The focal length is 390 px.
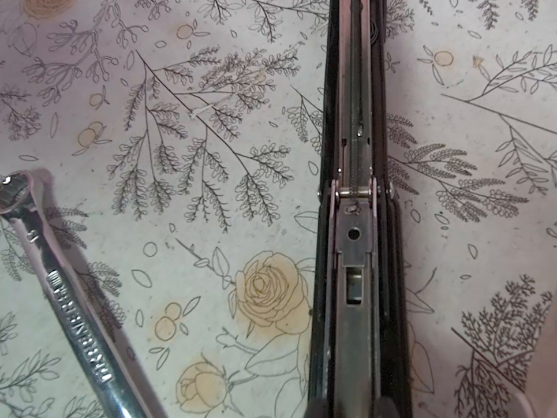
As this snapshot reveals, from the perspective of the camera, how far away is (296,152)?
0.172m

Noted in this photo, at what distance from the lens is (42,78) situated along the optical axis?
0.762 feet

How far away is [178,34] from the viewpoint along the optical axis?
21.7 centimetres

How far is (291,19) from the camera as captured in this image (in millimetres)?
200

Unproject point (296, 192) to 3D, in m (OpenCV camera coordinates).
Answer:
(0.009, -0.007, 0.165)

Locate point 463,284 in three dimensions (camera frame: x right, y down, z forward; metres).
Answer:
(0.068, 0.026, 0.132)

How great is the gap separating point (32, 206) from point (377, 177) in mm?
150

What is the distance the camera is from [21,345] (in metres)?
0.178

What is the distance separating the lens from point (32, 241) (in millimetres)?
184

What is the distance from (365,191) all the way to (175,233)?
8.7cm

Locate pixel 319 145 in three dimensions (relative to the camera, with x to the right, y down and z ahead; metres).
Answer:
(0.019, -0.026, 0.170)

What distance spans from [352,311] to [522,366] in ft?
0.208

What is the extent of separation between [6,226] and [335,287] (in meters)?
0.163

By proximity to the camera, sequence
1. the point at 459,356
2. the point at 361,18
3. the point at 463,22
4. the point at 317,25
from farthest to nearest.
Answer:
the point at 317,25, the point at 463,22, the point at 361,18, the point at 459,356

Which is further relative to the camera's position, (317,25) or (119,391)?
(317,25)

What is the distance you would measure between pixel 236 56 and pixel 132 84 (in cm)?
5.5

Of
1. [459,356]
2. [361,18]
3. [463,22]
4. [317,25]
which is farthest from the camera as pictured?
[317,25]

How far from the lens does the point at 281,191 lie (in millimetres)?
168

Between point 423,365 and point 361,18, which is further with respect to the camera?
point 361,18

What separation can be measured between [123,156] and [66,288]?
5.9cm

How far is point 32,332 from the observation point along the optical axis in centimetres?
17.9

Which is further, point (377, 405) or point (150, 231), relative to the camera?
point (150, 231)

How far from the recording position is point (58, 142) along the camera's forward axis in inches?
8.35
